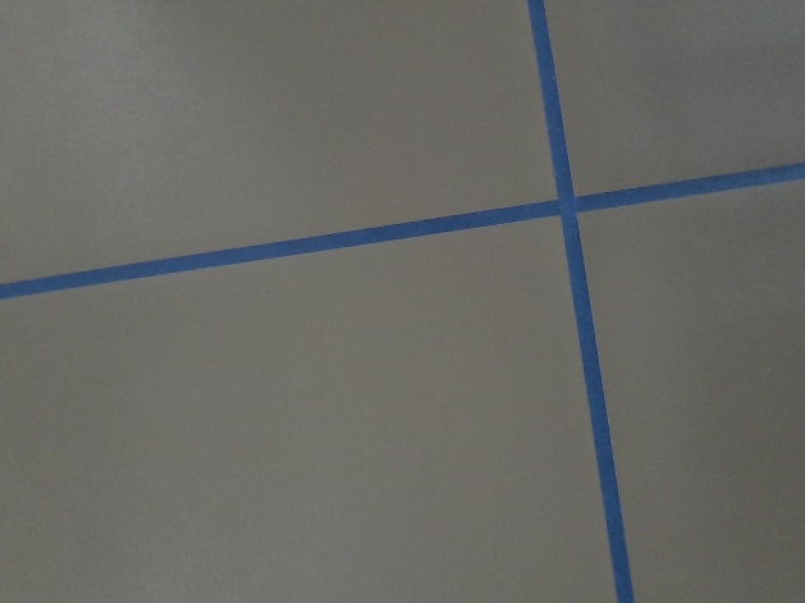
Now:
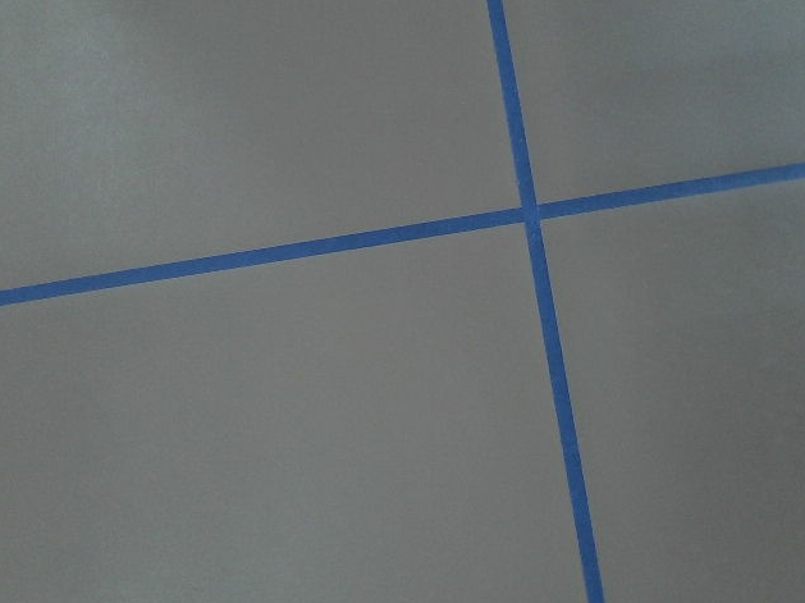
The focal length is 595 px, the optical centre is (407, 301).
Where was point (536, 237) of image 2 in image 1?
[573, 231]
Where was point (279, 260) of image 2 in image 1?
[306, 252]
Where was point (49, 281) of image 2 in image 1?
[73, 271]
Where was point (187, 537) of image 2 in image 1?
[212, 531]
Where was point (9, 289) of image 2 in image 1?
[34, 280]
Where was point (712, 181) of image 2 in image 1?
[759, 173]
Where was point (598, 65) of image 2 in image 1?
[640, 51]
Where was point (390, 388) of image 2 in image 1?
[419, 385]
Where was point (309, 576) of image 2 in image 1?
[335, 574]
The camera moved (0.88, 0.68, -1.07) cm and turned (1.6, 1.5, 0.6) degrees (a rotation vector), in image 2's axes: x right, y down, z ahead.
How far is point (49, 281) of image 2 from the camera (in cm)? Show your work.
Same point in image 1: (73, 271)
Lens distortion: small
Without the rotation = (73, 271) rotated by (-1.6, -1.5, -0.6) degrees = (52, 291)
Shift in y = 291 − 281 = 10 px
Pixels from centre = 291 − 301 = -10 px
Depth = (focal length × move down − pixels from centre × move ahead) / shift = (595 × 0.68 − (-10) × (-1.07)) / 10 = (404.6 − 10.7) / 10 = 393.9 / 10 = 39.4 cm
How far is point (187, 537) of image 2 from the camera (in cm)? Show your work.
Same point in image 1: (212, 531)
Lens distortion: small
Without the rotation = (212, 531) rotated by (-1.6, -1.5, -0.6) degrees = (195, 555)
Shift in y = 555 − 537 = 18 px
Pixels from centre = 555 − 301 = 254 px
Depth = (focal length × move down − pixels from centre × move ahead) / shift = (595 × 0.68 − 254 × (-1.07)) / 18 = (404.6 − (-271.78)) / 18 = 676.38 / 18 = 37.6 cm
